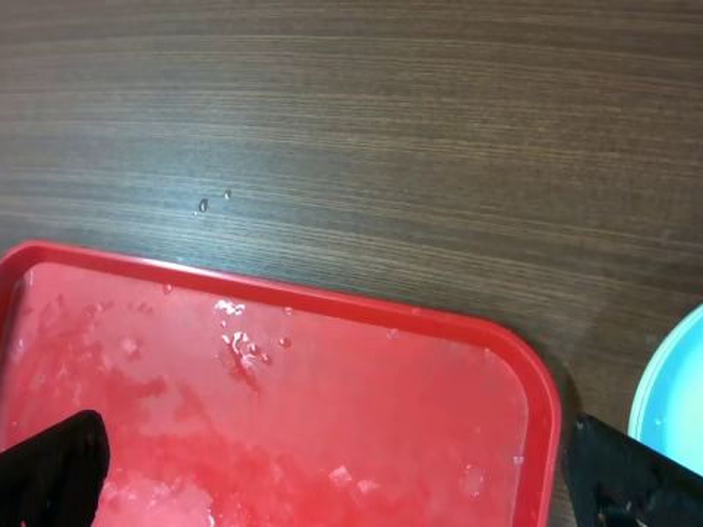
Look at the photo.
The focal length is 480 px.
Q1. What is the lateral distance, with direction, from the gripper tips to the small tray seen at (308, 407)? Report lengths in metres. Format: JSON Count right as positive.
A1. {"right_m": -0.017}

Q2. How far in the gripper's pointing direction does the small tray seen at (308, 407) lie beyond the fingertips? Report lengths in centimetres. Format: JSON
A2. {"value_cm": 15.3}

